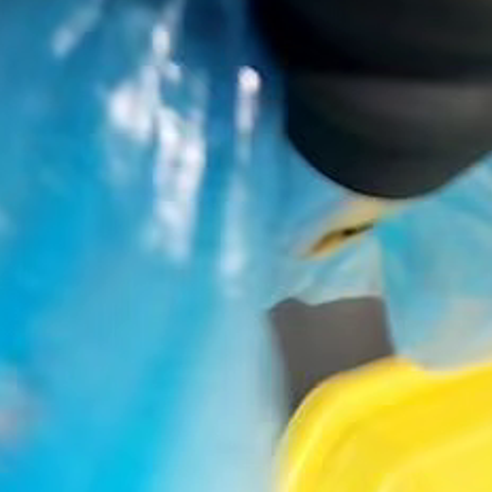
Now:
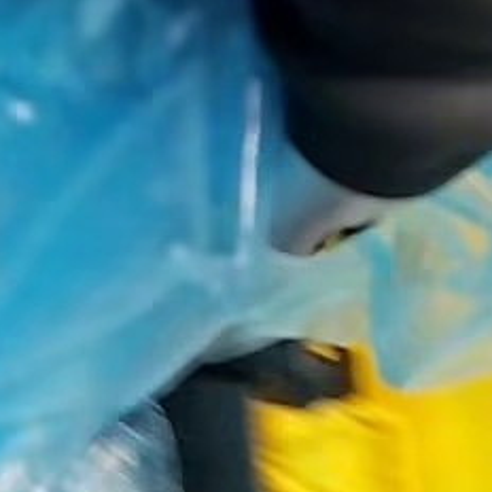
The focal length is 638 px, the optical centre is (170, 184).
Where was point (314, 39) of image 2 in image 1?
on the gripper
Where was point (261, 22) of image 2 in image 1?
on the gripper
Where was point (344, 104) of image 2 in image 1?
on the gripper
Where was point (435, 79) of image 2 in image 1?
on the gripper
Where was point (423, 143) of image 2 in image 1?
on the gripper
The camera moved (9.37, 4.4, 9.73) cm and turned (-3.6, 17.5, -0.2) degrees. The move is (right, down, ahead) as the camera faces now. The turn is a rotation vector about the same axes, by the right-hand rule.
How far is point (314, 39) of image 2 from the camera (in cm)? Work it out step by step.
In image 1: it moves with the camera, so can't triangulate
Depth by eye: about 5.7 cm
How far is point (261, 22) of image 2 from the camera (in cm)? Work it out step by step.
In image 1: it moves with the camera, so can't triangulate
Depth by eye: about 6.4 cm
